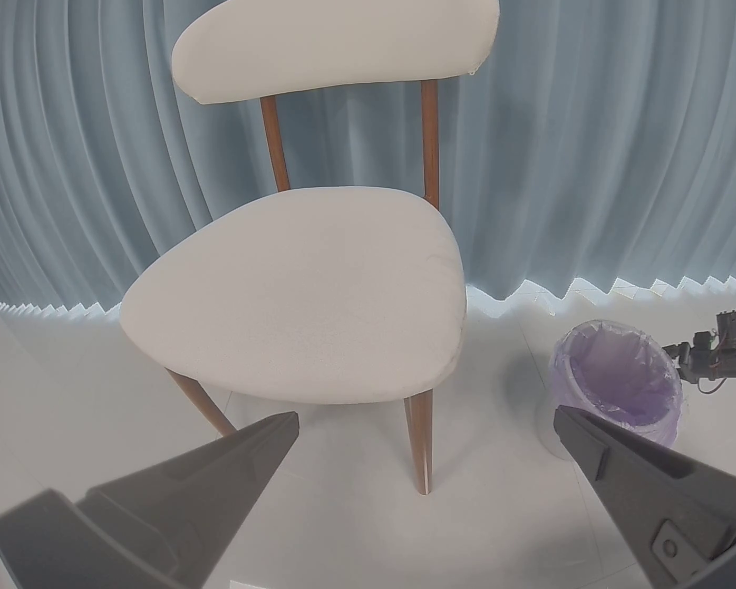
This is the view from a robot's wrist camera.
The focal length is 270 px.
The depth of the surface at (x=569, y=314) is 71.3 cm.
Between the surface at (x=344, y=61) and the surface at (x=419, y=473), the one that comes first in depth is the surface at (x=344, y=61).
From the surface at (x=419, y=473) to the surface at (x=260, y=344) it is 34.9 cm.
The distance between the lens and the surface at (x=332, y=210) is 39.5 cm.
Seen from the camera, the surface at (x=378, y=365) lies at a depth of 20.0 cm.
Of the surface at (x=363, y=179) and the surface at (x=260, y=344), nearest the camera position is the surface at (x=260, y=344).
